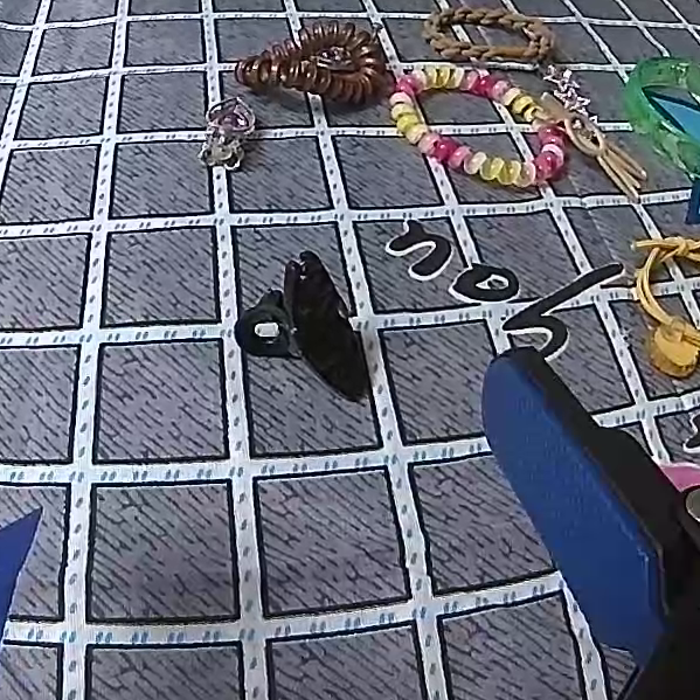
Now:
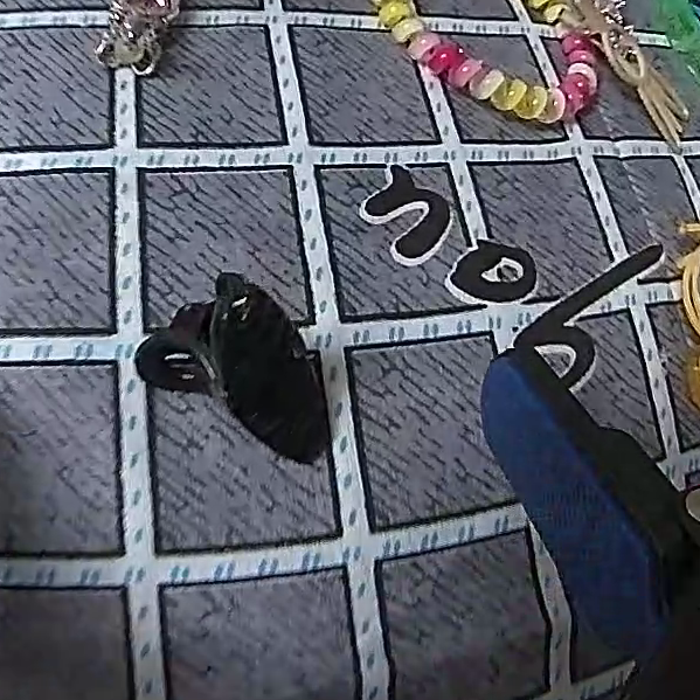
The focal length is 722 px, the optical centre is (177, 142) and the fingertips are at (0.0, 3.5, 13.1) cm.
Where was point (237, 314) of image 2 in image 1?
[301, 280]
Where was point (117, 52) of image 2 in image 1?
[213, 154]
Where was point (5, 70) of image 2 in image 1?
[134, 169]
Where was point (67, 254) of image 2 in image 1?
[184, 277]
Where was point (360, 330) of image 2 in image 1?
[388, 318]
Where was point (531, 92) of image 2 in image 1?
[507, 165]
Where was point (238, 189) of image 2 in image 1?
[300, 237]
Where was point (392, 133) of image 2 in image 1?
[407, 200]
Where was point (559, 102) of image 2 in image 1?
[531, 171]
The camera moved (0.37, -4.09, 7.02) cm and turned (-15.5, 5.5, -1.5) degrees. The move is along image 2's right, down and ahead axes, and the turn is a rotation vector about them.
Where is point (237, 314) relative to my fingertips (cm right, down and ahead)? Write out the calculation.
Same point in image 1: (301, 280)
Lens distortion: small
With the camera's turn undone = (301, 280) rotated by (15.5, -5.5, 1.5) degrees = (228, 85)
Disparity in y = 85 - 314 = -229 px
Pixels from centre = 85 - 142 = -57 px
Depth = (focal length · move down - pixels from centre · move ahead) / disparity = (722 · (-4.09) - (-57) · 7.02) / (-229) = (-2952.98 - (-400.14)) / (-229) = -2552.84 / (-229) = 11.1 cm
Right of the camera = (x - centre x) · depth / focal length = (237 - 177) · 11.1 / 722 = 0.9 cm
Down from the camera = (y - centre y) · depth / focal length = (314 - 142) · 11.1 / 722 = 2.6 cm
Offset = (right, down, depth) - fingertips = (0.9, 2.6, 11.1) - (0.0, 3.5, 13.1) = (0.9, -0.9, -2.0) cm
Between the fingers? maybe
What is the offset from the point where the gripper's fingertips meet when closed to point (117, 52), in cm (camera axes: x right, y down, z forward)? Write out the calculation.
Same point in image 1: (213, 154)
Lens distortion: small
With the camera's turn undone = (213, 154) rotated by (15.5, -5.5, 1.5) degrees = (146, -45)
Disparity in y = -45 - 52 = -97 px
Pixels from centre = -45 - 142 = -187 px
Depth = (focal length · move down - pixels from centre · move ahead) / disparity = (722 · (-4.09) - (-187) · 7.02) / (-97) = (-2952.98 - (-1312.74)) / (-97) = -1640.24 / (-97) = 16.9 cm
Right of the camera = (x - centre x) · depth / focal length = (117 - 177) · 16.9 / 722 = -1.4 cm
Down from the camera = (y - centre y) · depth / focal length = (52 - 142) · 16.9 / 722 = -2.1 cm
Offset = (right, down, depth) - fingertips = (-1.4, -2.1, 16.9) - (0.0, 3.5, 13.1) = (-1.4, -5.6, 3.8) cm
Between the fingers? no
